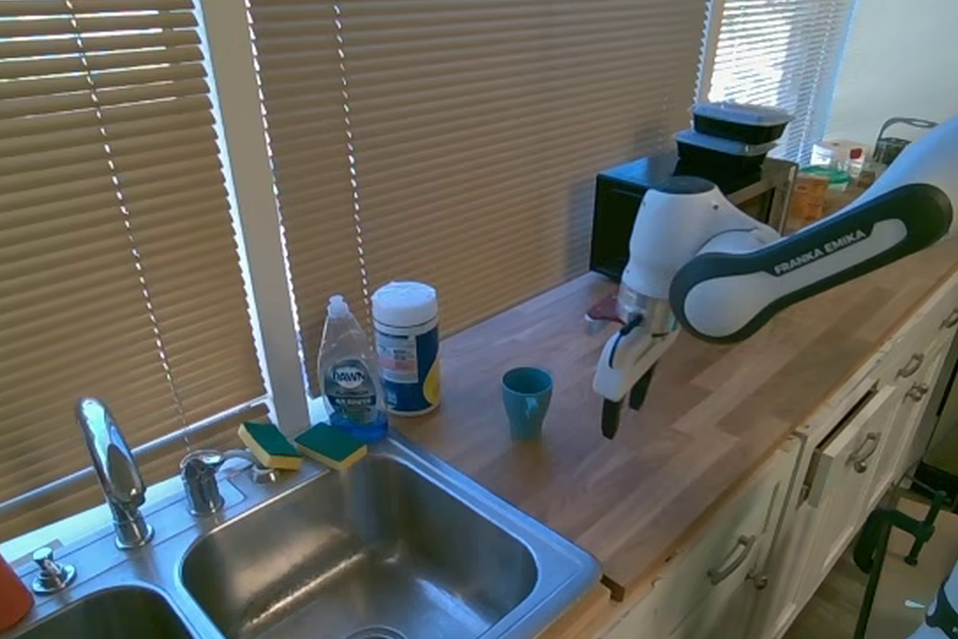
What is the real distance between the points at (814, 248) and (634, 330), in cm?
24.3
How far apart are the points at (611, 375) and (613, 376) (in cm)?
0.3
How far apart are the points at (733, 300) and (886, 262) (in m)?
0.14
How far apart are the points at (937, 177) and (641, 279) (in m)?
0.31
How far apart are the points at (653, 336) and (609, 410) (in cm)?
11.8
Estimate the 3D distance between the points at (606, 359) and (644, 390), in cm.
17.9
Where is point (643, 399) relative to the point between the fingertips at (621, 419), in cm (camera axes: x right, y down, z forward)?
3.3, -2.7, 1.2
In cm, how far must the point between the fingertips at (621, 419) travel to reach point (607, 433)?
4.9
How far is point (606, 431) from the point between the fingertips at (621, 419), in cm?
4.9
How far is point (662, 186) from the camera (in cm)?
80.4
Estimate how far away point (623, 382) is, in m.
0.86
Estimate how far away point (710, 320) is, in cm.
72.6
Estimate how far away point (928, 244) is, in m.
0.64
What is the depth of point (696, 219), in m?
0.79
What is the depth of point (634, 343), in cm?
84.7
